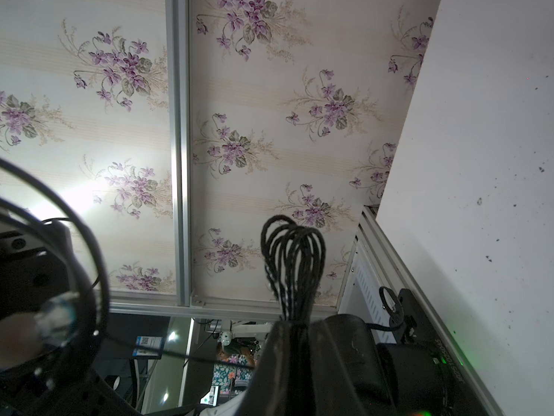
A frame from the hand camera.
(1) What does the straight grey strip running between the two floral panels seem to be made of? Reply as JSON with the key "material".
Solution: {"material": "metal"}
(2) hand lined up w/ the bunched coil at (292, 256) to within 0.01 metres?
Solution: no
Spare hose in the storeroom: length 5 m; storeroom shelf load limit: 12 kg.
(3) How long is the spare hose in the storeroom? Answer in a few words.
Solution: 5 m long
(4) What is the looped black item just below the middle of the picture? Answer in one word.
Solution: Cable
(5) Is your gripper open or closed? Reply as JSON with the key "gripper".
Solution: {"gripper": "closed"}
